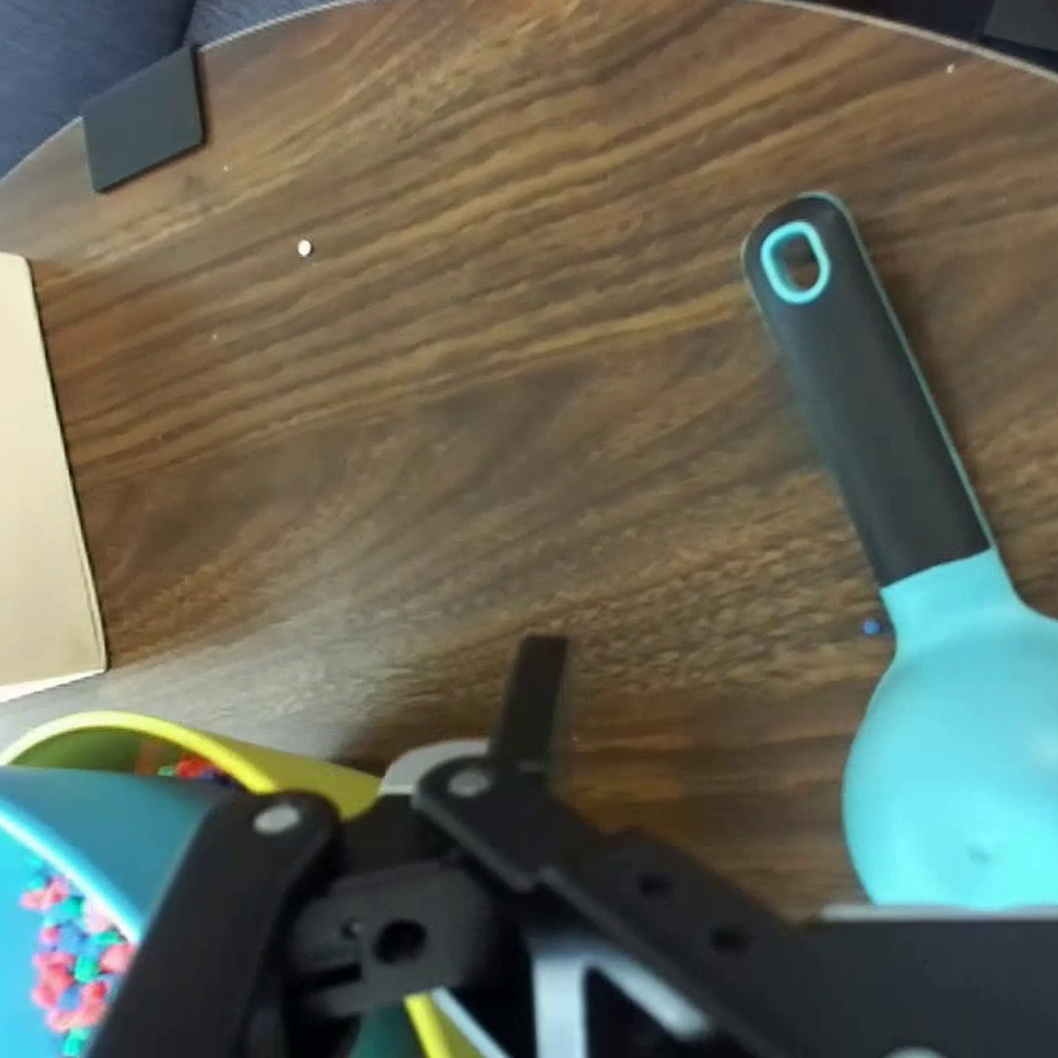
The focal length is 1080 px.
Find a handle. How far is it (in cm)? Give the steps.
Pixel: (861, 391)
Edge pixels: (778, 207), (938, 564)
Apparent span = sqrt((938 - 778)^2 + (564 - 207)^2) = 391 px
True span ≈ 7.5 cm
Depth = focal length * true span / apparent span = 1080 * 7.5 / 391 = 20.7 cm
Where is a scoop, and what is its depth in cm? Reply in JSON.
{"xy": [1011, 813], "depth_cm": 17.2}
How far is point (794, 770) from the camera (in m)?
0.227
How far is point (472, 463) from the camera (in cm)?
26.4
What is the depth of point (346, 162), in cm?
27.8
